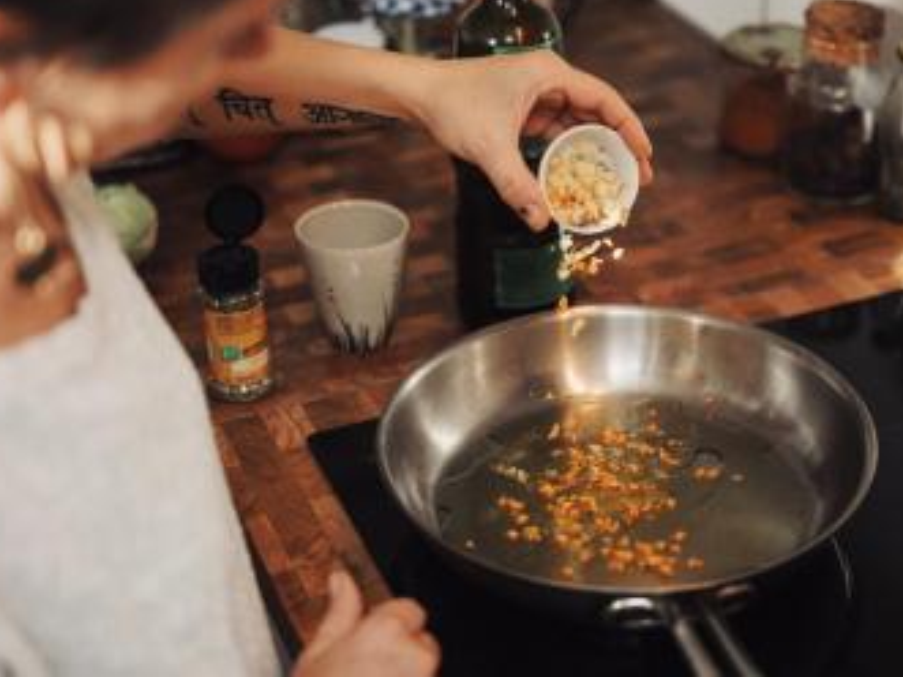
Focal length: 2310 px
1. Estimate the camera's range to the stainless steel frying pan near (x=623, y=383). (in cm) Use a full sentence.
The z-distance from the camera to the stainless steel frying pan near (x=623, y=383) is 136.9 cm.
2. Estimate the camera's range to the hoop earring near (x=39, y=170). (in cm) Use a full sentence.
The z-distance from the camera to the hoop earring near (x=39, y=170) is 93.3 cm.
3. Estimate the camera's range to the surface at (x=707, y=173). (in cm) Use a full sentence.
The z-distance from the camera to the surface at (x=707, y=173) is 162.1 cm.
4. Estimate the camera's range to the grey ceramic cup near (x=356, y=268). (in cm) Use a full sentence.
The z-distance from the camera to the grey ceramic cup near (x=356, y=268) is 138.4 cm.
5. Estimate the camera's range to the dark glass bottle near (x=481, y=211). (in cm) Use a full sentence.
The z-distance from the camera to the dark glass bottle near (x=481, y=211) is 140.9 cm.
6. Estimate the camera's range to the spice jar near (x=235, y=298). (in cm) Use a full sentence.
The z-distance from the camera to the spice jar near (x=235, y=298) is 134.6 cm.
